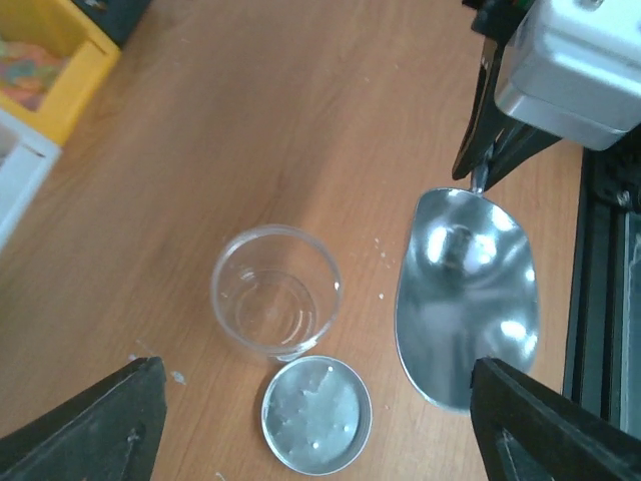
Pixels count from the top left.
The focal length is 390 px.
Q: How far off is the spot at pixel (613, 219) from whoever took this picture? [meters]
A: around 0.446m
Q: Is the spot at pixel (620, 35) further back in the scene than the spot at pixel (321, 295)? Reply YES or NO.
A: NO
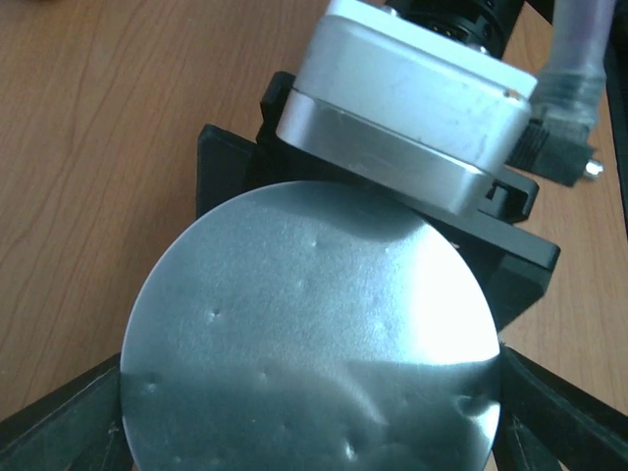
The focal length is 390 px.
Q: How far off is the spot at pixel (95, 319) from whoever took this picture? [meters]
A: around 0.180m
Q: Is the spot at pixel (586, 69) further back in the scene than the spot at pixel (188, 71)? Reply YES or NO.
A: NO
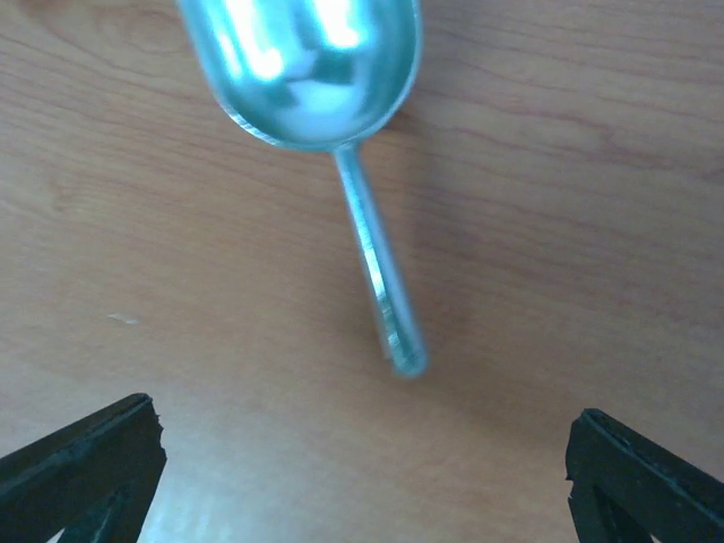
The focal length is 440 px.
Q: How far off is the spot at pixel (537, 422) from whoever took this picture? [meters]
A: around 0.123m
Q: Is the spot at pixel (78, 218) further back in the scene than the spot at pixel (282, 350)? Reply YES or NO.
A: YES
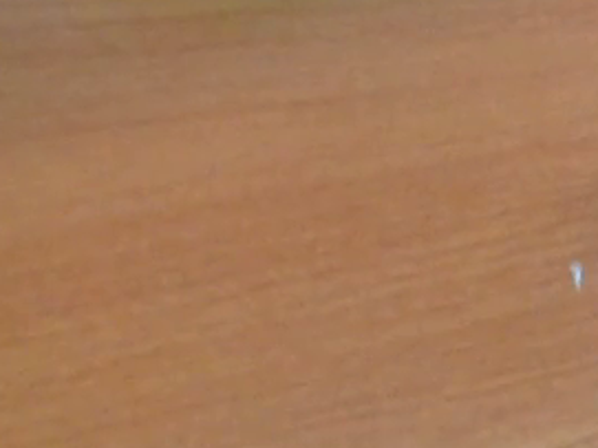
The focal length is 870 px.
Q: How far off is the spot at pixel (442, 190) from whoever took this picture? [meters]
A: around 0.274m
Q: Is the spot at pixel (25, 135) further back in the scene than the spot at pixel (426, 60)? Reply YES or NO.
A: NO
